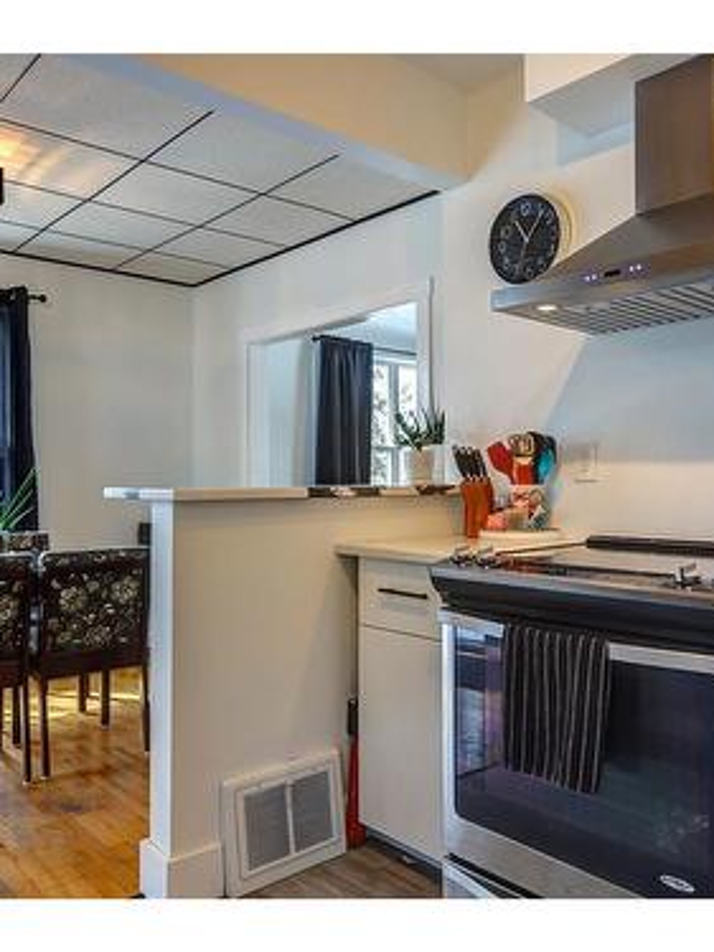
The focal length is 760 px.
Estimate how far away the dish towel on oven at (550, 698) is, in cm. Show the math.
Endpoints: (558, 629), (558, 786)
Real size ≈ 34.7 cm
Size in pixels = 786 − 629 = 157 px
Distance from the camera = focal length × real size ÷ size in pixels = 760 × 34.7 ÷ 157 = 168.0 cm
